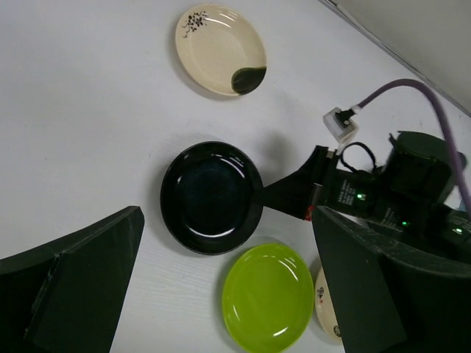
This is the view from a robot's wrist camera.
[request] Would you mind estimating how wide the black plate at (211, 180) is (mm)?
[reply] ~128 millimetres
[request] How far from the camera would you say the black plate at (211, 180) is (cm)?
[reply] ~40 centimetres
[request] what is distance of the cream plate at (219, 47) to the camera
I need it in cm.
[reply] ~45 centimetres
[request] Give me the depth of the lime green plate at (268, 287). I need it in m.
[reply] ~0.41 metres
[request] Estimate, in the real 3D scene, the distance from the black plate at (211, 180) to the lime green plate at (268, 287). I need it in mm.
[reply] ~175 millimetres
